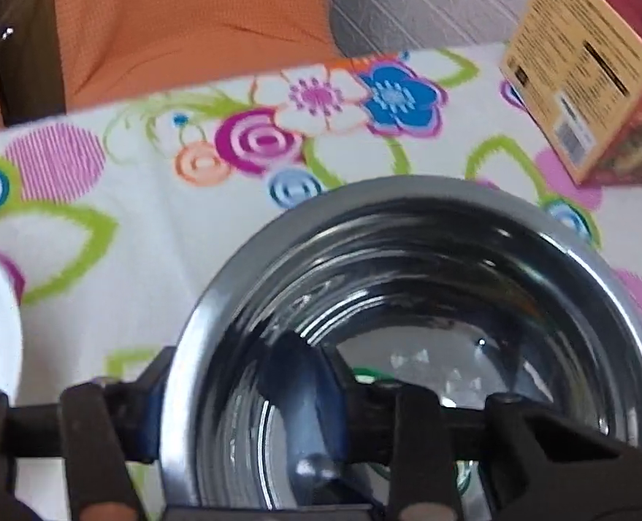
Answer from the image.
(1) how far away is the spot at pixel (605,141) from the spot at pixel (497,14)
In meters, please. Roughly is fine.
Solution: 0.41 meters
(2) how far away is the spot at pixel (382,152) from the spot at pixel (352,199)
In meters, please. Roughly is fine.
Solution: 0.18 meters
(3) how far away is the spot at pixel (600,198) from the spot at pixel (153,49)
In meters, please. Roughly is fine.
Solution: 0.58 meters
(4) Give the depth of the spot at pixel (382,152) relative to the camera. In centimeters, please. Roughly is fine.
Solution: 31 centimeters
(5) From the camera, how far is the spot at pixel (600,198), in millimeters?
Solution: 329 millimeters
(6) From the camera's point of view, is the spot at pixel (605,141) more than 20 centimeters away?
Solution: yes
